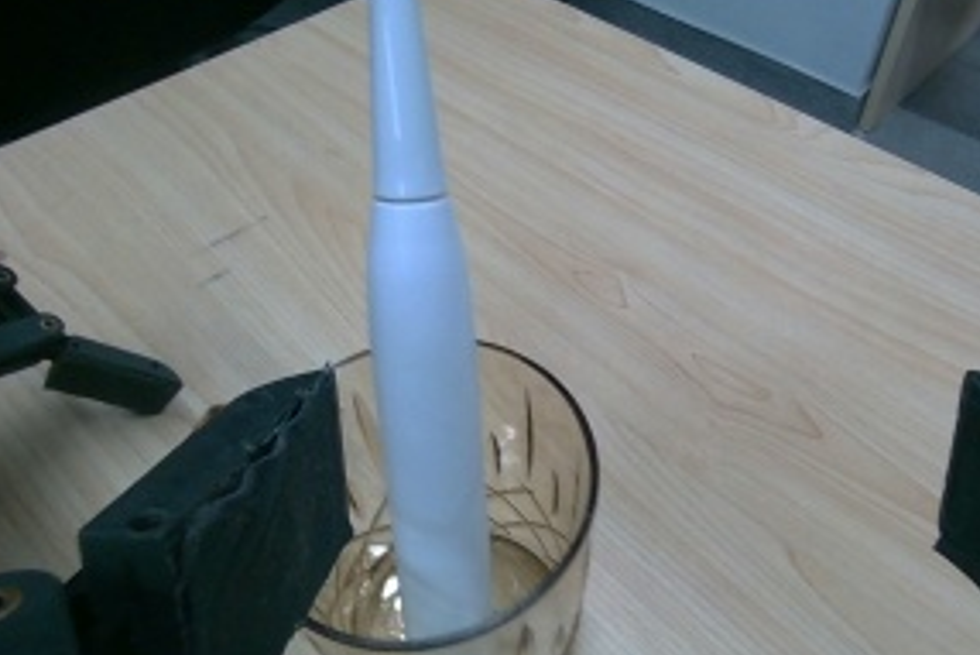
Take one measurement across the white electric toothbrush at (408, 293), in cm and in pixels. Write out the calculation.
Real size ≈ 2.1 cm
Endpoints: (367, 297), (466, 289)
Size in the image = sqrt((466 - 367)^2 + (297 - 289)^2) = 99 px
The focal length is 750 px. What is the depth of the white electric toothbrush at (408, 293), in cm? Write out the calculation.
Depth = focal length * real size / size in the image = 750 * 2.1 / 99 = 15.9 cm
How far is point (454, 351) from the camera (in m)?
0.165
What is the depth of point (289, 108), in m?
0.417
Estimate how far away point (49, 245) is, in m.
0.346
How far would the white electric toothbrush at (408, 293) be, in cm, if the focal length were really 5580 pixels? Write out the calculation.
Depth = focal length * real size / size in the image = 5580 * 2.1 / 99 = 118.4 cm
